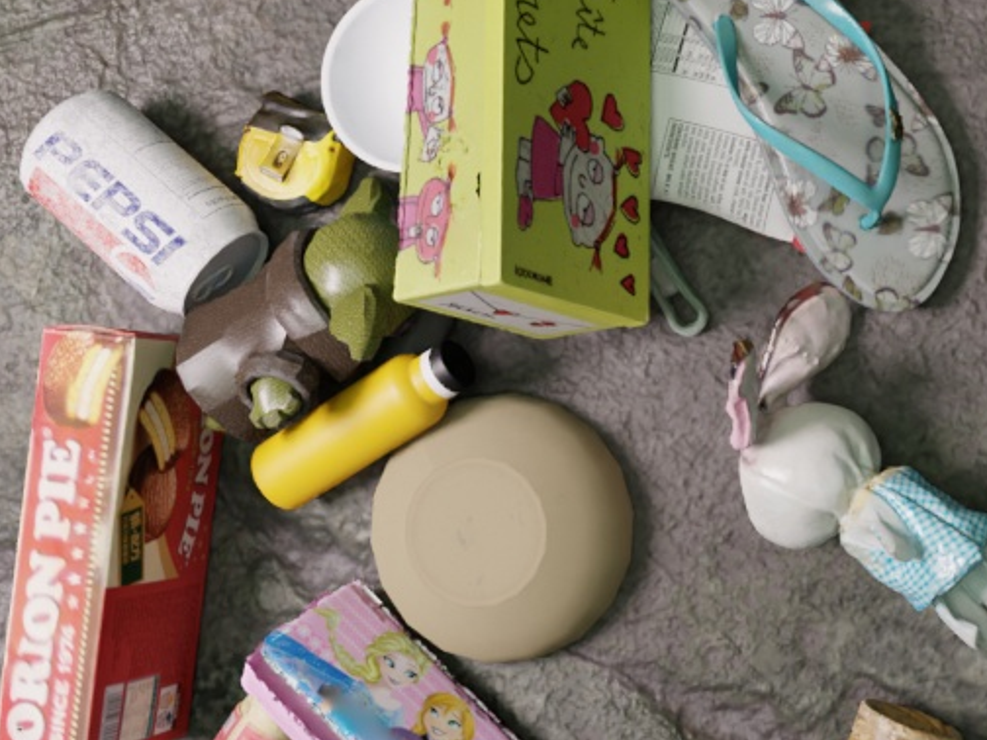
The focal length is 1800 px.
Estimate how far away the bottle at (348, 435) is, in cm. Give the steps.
Opposite edges: (260, 491), (469, 355)
Physical span: about 13.9 cm
Apparent span = sqrt((469 - 260)^2 + (491 - 355)^2) = 249 px
Distance from the camera = focal length * physical span / apparent span = 1800 * 13.9 / 249 = 100.5 cm
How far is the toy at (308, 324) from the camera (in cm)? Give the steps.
Opposite edges: (187, 393), (397, 232)
Physical span: about 14.6 cm
Apparent span = sqrt((397 - 187)^2 + (393 - 232)^2) = 265 px
Distance from the camera = focal length * physical span / apparent span = 1800 * 14.6 / 265 = 99.2 cm
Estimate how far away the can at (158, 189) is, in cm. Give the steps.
Opposite edges: (44, 116), (236, 286)
Physical span: about 15.0 cm
Apparent span = sqrt((236 - 44)^2 + (286 - 116)^2) = 256 px
Distance from the camera = focal length * physical span / apparent span = 1800 * 15.0 / 256 = 105.5 cm
